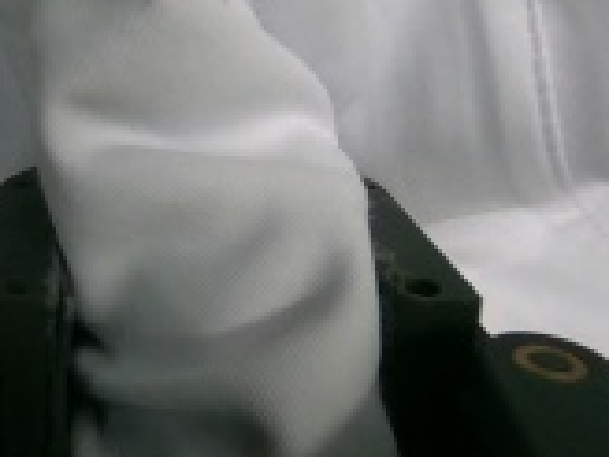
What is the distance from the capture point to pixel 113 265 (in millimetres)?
78

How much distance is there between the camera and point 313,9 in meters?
0.099

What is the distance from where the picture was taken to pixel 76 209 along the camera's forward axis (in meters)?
0.079

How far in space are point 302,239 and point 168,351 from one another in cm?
1.7

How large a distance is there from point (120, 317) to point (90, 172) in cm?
1.5

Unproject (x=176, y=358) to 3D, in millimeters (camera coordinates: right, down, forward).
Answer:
(-12, 13, 78)

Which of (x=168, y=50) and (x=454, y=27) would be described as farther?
(x=454, y=27)

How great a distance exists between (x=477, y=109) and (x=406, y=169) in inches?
0.51

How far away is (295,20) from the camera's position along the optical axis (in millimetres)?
98

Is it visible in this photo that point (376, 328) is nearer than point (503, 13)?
Yes

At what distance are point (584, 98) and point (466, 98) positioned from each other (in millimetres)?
22

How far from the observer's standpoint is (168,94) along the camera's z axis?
0.265 ft

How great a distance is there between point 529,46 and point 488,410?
69 mm

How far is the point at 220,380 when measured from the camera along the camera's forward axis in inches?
2.96

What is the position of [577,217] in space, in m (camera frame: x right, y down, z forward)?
(0.042, -0.002, 0.142)

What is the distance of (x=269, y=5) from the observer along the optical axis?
95mm

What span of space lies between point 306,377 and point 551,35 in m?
0.076

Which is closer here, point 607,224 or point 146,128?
point 146,128

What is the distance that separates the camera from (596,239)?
14.2cm

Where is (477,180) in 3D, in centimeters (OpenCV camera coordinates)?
(2.6, -0.8, 13.3)

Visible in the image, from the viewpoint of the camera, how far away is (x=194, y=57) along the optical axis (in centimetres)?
8.2
